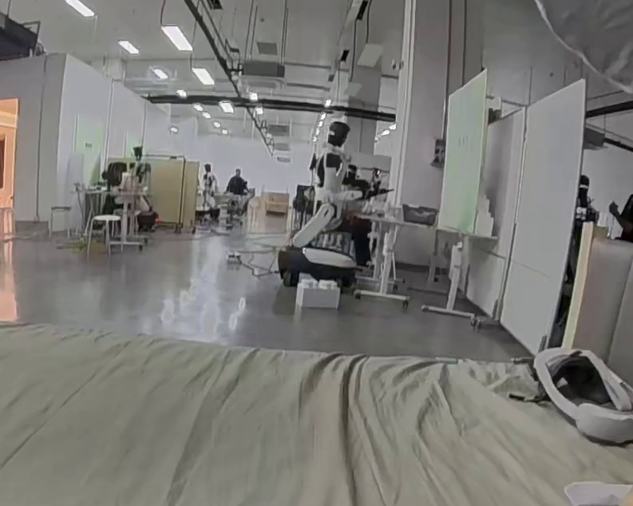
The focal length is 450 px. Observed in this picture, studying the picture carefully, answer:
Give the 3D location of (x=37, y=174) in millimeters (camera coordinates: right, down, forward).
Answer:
(-4165, -1358, 6026)

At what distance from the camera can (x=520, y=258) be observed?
10.455 ft

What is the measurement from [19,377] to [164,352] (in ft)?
0.99

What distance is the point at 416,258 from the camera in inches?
216.03

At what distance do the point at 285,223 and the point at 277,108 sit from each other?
1904 millimetres

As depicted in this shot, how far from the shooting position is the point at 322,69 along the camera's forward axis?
7377mm

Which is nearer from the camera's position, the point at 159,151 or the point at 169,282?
the point at 169,282

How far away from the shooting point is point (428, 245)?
5369 mm

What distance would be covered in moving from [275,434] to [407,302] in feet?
11.66

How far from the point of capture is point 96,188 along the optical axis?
233.59 inches

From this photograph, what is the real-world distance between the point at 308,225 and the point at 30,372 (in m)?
3.54

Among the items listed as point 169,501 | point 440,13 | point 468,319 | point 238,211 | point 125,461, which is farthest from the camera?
point 238,211

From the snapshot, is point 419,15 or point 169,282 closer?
point 169,282

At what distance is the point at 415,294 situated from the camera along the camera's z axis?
4.46m

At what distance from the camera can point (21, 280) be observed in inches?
142.21

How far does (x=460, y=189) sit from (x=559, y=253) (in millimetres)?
1575

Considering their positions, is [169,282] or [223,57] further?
[223,57]

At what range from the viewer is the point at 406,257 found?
217.20 inches

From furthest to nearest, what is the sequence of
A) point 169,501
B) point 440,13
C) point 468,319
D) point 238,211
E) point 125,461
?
point 238,211 → point 440,13 → point 468,319 → point 125,461 → point 169,501

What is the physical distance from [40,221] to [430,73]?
594.3 centimetres

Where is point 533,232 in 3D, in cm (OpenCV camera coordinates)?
(151.9, -18.6, 300.0)

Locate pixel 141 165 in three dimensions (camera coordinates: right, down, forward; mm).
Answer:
(-2577, -1385, 6477)

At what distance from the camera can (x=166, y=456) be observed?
0.51m
